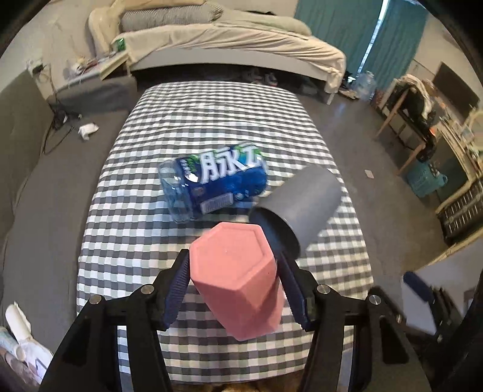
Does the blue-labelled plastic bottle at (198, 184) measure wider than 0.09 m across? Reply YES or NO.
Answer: NO
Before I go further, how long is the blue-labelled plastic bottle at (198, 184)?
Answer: about 0.106 m
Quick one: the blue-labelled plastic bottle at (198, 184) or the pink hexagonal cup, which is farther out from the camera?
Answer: the blue-labelled plastic bottle
